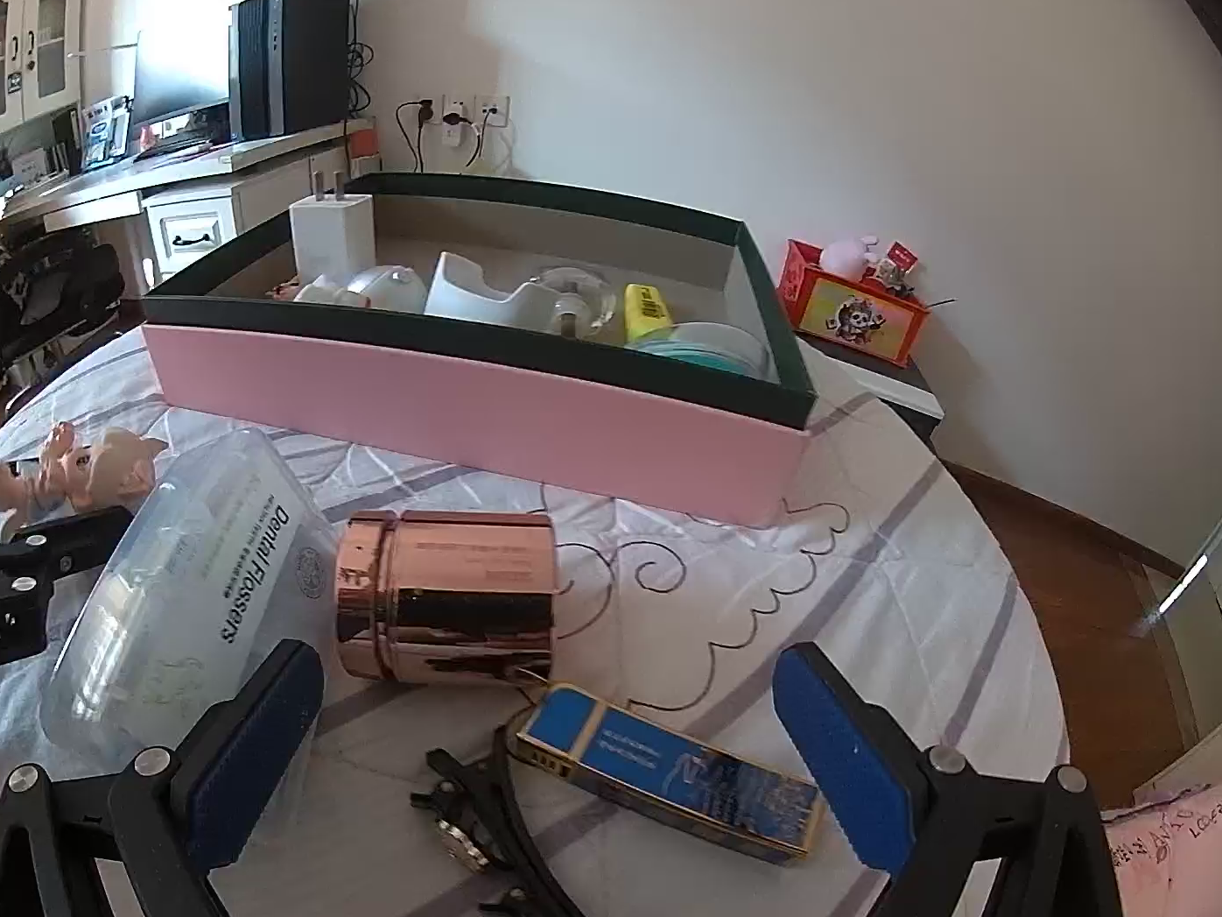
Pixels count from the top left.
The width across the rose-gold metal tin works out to 5.0 centimetres.
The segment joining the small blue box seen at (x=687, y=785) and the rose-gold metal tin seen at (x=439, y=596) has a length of 7.3 centimetres.
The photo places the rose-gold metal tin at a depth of 11.8 centimetres.
